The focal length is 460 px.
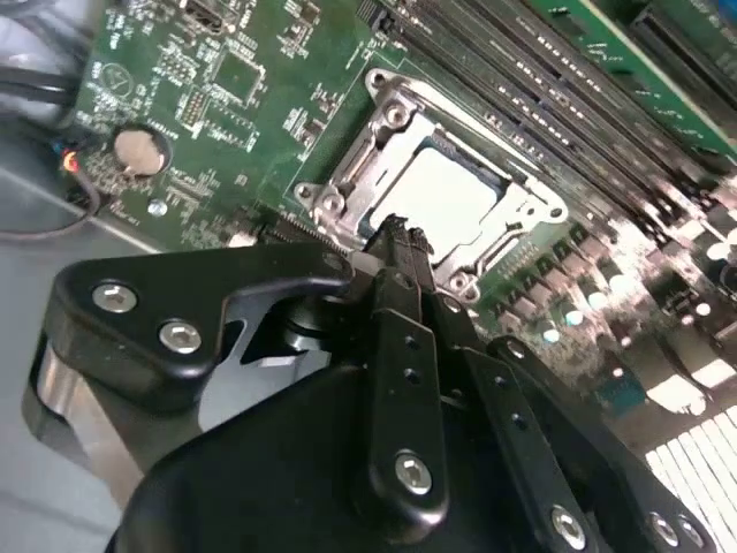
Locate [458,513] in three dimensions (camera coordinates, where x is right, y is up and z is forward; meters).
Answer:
(0.014, -0.035, 0.067)

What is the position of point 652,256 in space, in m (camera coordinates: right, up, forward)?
(0.130, 0.008, 0.206)

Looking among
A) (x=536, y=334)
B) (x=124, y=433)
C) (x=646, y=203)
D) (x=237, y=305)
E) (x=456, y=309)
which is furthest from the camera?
(x=536, y=334)

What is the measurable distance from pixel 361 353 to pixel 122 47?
15.6 cm

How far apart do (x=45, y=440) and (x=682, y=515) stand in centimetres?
11.3

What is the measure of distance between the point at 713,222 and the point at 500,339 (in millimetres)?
142

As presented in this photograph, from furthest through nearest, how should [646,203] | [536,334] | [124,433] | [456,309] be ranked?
[536,334] > [646,203] > [456,309] > [124,433]

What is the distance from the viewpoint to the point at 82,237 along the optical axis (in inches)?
7.71

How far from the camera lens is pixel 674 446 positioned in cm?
21.9

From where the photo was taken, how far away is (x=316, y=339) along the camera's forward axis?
109 mm

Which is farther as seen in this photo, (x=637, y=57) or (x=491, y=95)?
(x=491, y=95)

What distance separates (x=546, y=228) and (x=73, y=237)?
0.205 meters

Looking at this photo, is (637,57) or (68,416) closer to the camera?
(68,416)

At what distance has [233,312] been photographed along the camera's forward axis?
8.6 centimetres

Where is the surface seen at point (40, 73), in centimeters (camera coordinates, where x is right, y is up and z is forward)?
(-13.6, 8.4, 18.8)

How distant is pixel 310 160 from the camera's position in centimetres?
19.1

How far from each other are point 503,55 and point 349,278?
0.107 m

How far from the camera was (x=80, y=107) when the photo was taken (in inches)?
7.25

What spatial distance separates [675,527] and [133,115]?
0.697ft

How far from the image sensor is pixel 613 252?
0.676 feet

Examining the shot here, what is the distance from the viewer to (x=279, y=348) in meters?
0.107

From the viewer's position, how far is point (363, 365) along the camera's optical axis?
0.088m

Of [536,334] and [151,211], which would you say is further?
[536,334]
